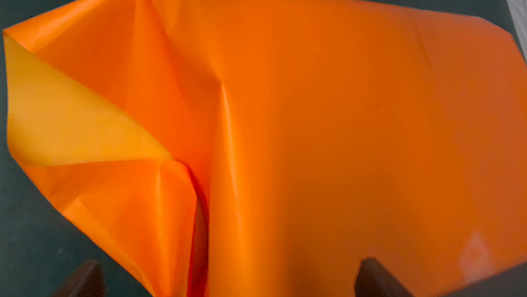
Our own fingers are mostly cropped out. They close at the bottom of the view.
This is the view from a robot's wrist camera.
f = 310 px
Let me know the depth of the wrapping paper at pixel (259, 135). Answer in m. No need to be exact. It's roughly 0.12 m from the lens.
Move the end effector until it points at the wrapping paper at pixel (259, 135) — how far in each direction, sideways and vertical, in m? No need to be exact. Needs 0.01 m to the right and 0.02 m up to point at the wrapping paper at pixel (259, 135).
